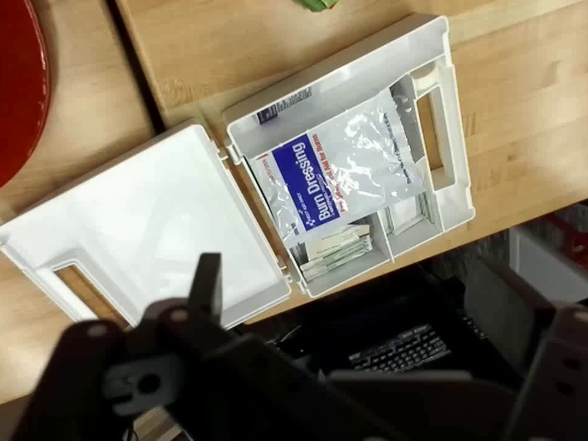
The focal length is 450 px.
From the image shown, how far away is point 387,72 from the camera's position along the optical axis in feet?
1.308

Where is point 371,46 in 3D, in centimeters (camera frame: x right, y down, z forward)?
(6.7, -15.2, 39.6)

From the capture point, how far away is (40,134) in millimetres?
337

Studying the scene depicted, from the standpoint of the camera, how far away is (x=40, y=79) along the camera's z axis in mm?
318

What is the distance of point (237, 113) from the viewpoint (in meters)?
0.385

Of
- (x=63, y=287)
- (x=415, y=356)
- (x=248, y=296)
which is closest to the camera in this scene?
(x=63, y=287)

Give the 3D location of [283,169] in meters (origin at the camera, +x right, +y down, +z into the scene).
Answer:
(-0.010, -0.047, 0.414)

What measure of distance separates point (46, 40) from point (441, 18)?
31.7 cm

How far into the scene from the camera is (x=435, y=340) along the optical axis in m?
1.091

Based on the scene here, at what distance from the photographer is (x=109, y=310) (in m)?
0.469

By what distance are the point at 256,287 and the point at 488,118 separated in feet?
1.027

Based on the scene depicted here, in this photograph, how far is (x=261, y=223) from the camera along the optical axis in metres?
0.482

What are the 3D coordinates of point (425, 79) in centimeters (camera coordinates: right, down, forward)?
(11.6, -12.6, 41.0)

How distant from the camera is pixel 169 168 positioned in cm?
40.6

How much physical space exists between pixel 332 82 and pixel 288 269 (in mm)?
218

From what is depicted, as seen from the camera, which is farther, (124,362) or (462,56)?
(462,56)

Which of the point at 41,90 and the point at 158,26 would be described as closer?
the point at 41,90

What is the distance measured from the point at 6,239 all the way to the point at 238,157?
21.8 centimetres

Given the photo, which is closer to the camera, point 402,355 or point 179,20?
point 179,20

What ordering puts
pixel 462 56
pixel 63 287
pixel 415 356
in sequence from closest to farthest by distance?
pixel 63 287 < pixel 462 56 < pixel 415 356

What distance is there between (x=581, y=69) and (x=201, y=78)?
407mm

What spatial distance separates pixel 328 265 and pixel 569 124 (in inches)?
12.56

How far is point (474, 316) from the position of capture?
0.160 m
